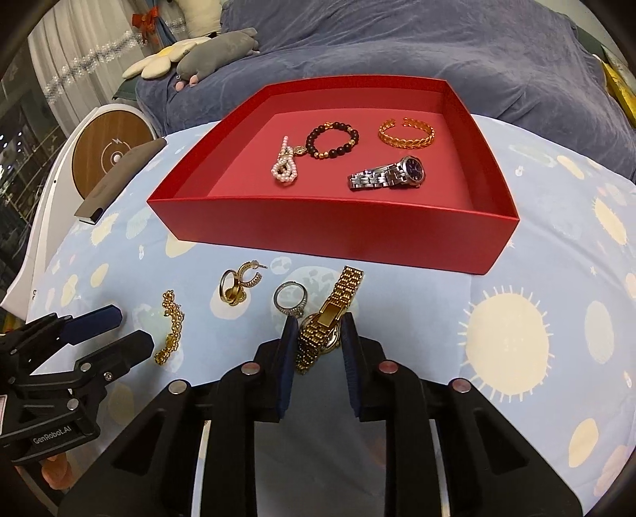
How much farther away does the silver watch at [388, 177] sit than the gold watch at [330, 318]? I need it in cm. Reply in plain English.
Relative to the gold watch at [330, 318], the silver watch at [388, 177] is further back by 5.0 cm.
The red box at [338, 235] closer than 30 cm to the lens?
Yes
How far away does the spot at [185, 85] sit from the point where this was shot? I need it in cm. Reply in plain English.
From the lens, the spot at [185, 85] is about 78.4 cm away.
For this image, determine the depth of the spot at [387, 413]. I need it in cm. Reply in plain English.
In this image, the depth of the spot at [387, 413] is roughly 6.4 cm.
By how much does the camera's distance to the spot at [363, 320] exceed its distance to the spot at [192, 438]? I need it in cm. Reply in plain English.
How much farther the spot at [363, 320] is than the spot at [192, 438] from the camera: 7.4 cm.
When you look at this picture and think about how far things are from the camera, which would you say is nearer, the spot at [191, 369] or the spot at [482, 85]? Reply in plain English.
Between the spot at [191, 369] and the spot at [482, 85], the one closer to the camera is the spot at [191, 369].
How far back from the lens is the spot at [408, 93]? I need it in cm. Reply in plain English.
The distance from the camera to the spot at [408, 93] is 23.6 cm.
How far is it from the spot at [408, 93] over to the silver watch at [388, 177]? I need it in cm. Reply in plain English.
The actual distance between the spot at [408, 93] and the silver watch at [388, 177] is close to 16.3 cm.
